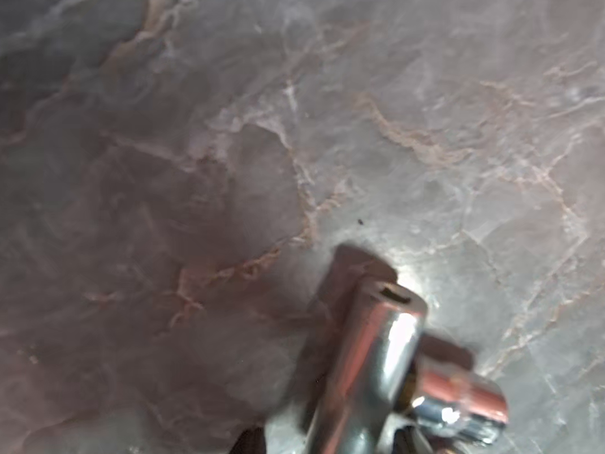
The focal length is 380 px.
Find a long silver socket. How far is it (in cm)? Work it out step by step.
Location: (388, 313)
Edges: (327, 380), (393, 403)
Apparent size = √((393 - 327)² + (403 - 380)²) = 70 px
True size ≈ 1.6 cm
Depth = focal length · true size / apparent size = 380 · 1.6 / 70 = 8.7 cm
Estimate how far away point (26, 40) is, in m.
0.066
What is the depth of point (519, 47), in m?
0.088
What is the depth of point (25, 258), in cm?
7.5
